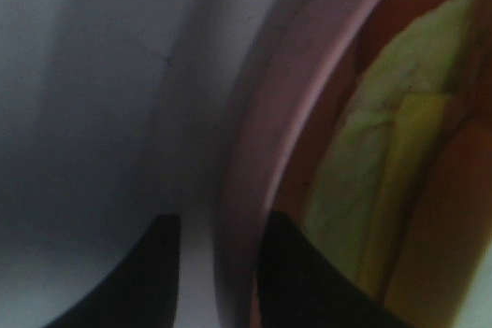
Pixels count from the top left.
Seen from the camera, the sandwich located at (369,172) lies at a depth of 11.1 centimetres.
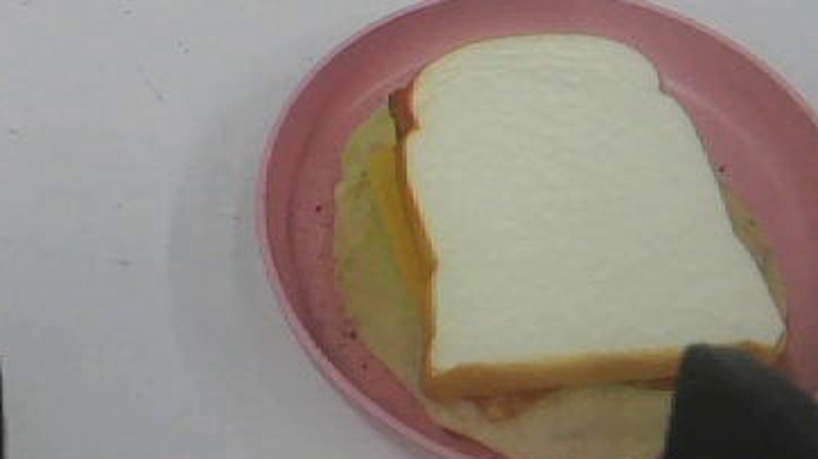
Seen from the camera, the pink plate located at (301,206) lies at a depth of 42.0 centimetres.
